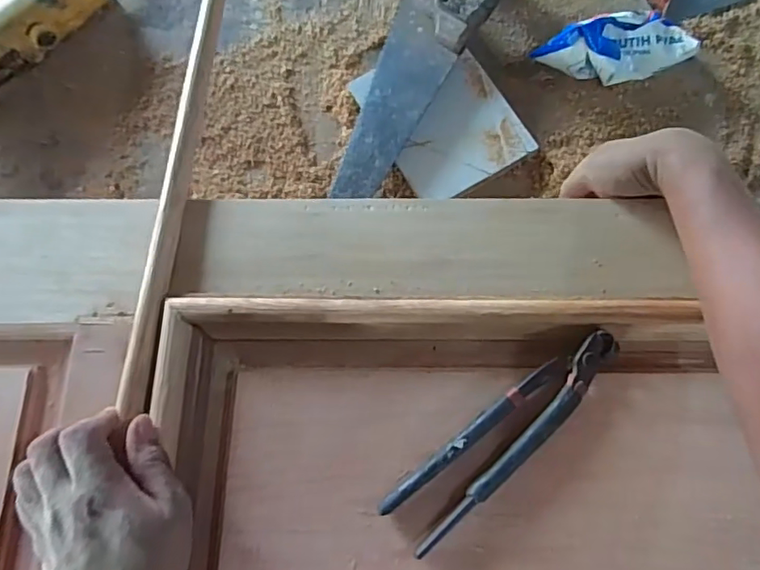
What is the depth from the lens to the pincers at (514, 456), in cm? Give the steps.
Opposite edges: (397, 509), (594, 330)
Real span across the view ~ 20.6 cm
Apparent span = sqrt((594 - 397)**2 + (509 - 330)**2) = 266 px
Focal length ~ 560 px
Depth = focal length * real span / apparent span = 560 * 20.6 / 266 = 43.4 cm
